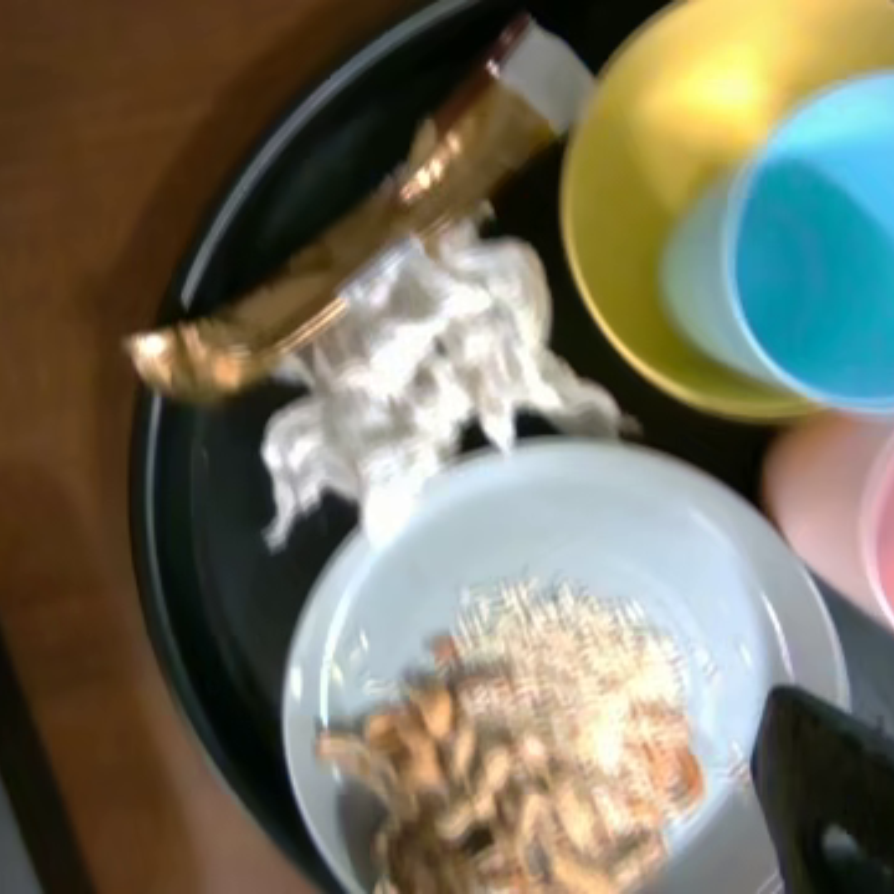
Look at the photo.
please estimate depth for the round black tray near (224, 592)
Roughly is fine.
29cm
What lateral offset do the fingertips have to make up to be aligned with the round black tray? Roughly is fine.
left by 5cm
